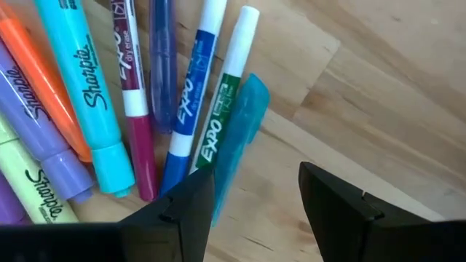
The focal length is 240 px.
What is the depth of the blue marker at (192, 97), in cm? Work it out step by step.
True span ≈ 1.0 cm
Edge pixels: (181, 95), (202, 100)
Apparent span = √((202 − 181)² + (100 − 95)²) = 22 px
Distance from the camera = focal length × true span / apparent span = 240 × 1.0 / 22 = 10.9 cm
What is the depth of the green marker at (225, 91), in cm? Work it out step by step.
True span ≈ 1.0 cm
Edge pixels: (215, 88), (236, 95)
Apparent span = √((236 − 215)² + (95 − 88)²) = 22 px
Distance from the camera = focal length × true span / apparent span = 240 × 1.0 / 22 = 10.9 cm
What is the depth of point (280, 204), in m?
0.133
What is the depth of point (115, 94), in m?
0.124
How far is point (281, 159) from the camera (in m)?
0.126
